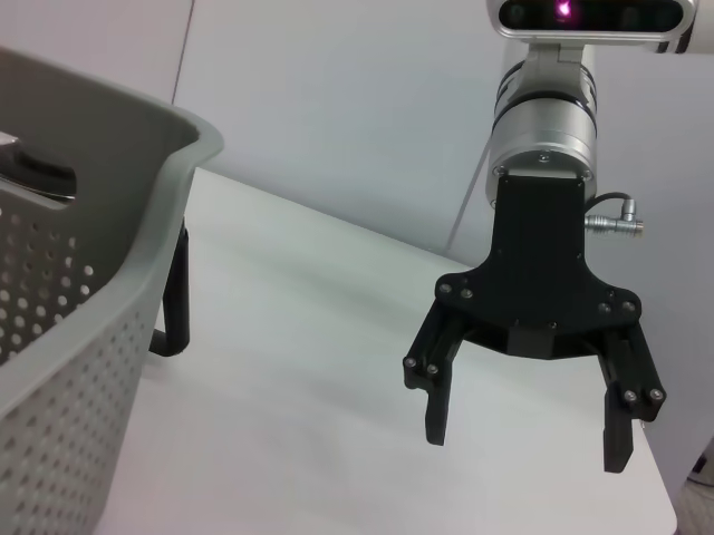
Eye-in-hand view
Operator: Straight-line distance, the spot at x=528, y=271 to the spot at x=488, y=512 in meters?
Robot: 0.176 metres
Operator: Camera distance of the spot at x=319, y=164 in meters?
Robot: 0.847 metres
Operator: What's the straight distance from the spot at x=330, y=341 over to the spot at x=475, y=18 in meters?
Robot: 0.423 metres
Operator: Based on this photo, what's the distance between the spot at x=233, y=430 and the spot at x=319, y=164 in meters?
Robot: 0.493 metres
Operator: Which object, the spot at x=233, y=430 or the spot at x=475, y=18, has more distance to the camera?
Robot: the spot at x=475, y=18
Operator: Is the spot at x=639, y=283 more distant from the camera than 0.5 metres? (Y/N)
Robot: Y
